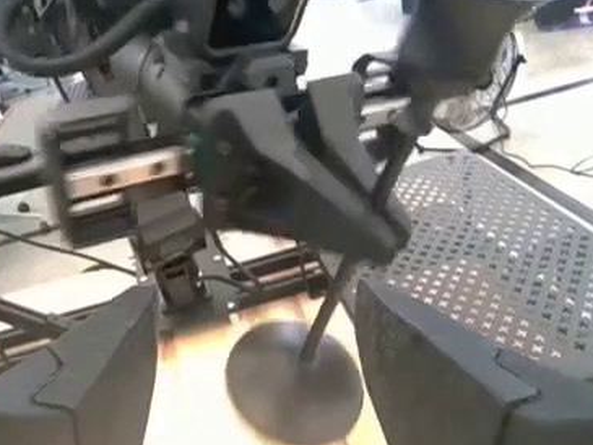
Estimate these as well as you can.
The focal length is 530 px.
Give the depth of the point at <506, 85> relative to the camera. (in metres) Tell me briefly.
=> In this image, the depth of the point at <506, 85> is roughly 2.763 m.
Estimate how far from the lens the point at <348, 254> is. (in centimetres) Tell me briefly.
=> Measured from the camera, the point at <348, 254> is 18.1 cm away.
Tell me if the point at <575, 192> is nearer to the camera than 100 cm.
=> no
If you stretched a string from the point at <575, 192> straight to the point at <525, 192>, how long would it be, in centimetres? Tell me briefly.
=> The distance from the point at <575, 192> to the point at <525, 192> is 194.2 cm.
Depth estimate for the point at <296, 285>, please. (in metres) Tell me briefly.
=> The camera sees the point at <296, 285> at a depth of 0.679 m.
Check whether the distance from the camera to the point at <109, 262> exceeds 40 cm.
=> yes
